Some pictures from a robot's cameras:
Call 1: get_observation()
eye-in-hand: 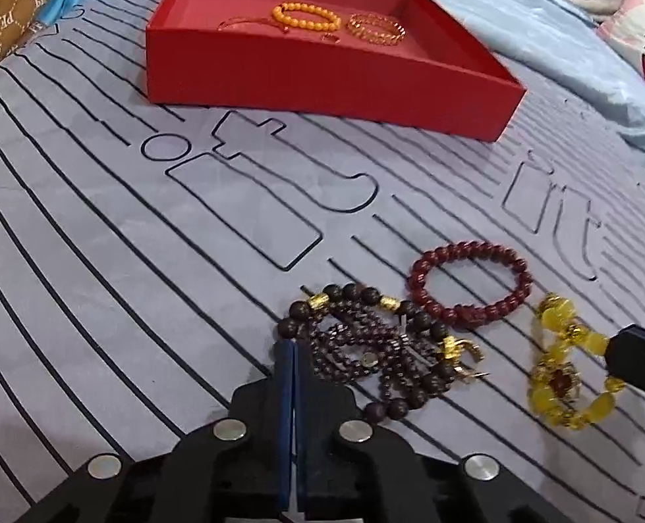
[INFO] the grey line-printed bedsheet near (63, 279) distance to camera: 0.134 metres
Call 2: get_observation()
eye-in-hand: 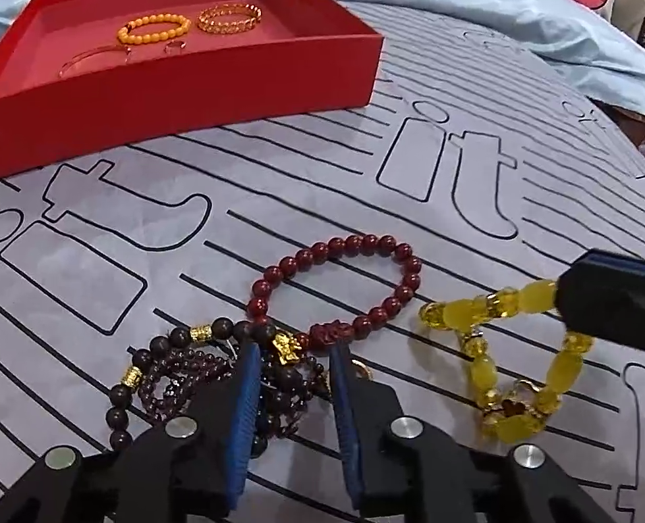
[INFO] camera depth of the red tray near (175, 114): 0.194 metres
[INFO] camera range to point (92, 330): 0.134 metres
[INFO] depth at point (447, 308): 0.150 metres
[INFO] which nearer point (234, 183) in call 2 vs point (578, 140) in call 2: Point (234, 183) in call 2
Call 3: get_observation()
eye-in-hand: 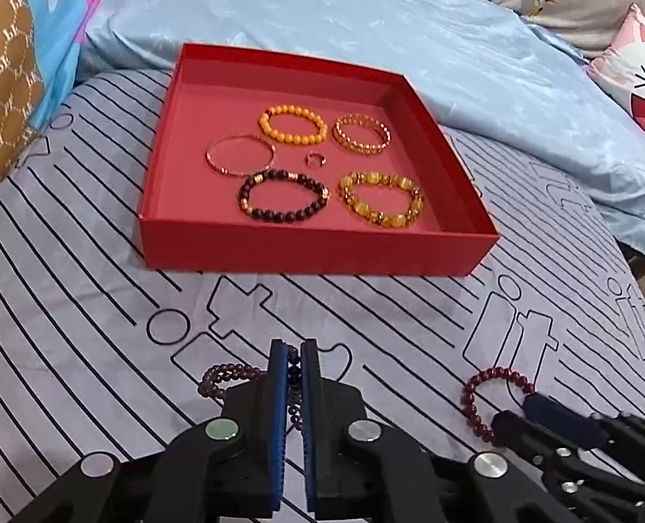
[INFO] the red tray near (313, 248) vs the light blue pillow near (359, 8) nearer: The red tray
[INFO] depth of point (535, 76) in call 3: 0.666 metres
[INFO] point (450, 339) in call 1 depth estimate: 0.159 metres
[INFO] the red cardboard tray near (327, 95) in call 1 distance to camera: 0.222 metres
